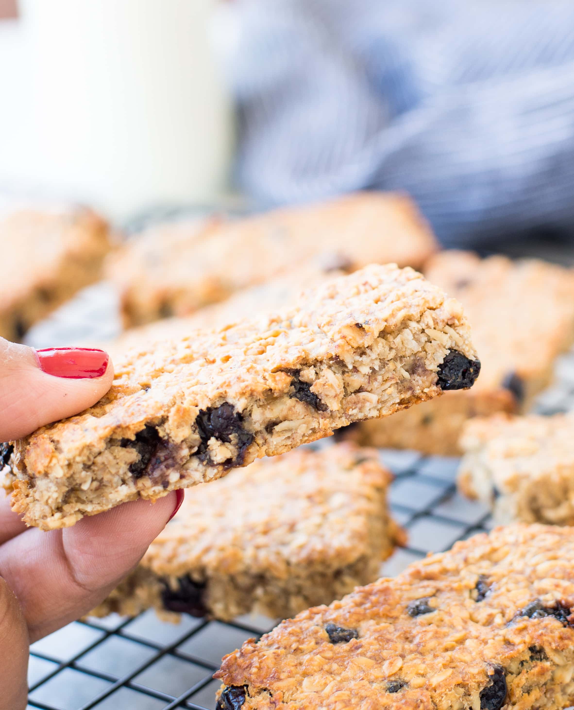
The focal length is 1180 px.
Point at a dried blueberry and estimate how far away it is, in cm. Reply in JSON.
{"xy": [222, 429], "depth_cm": 21.9}
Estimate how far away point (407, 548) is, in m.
0.296
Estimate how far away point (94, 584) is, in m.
0.241
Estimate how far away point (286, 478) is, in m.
0.296
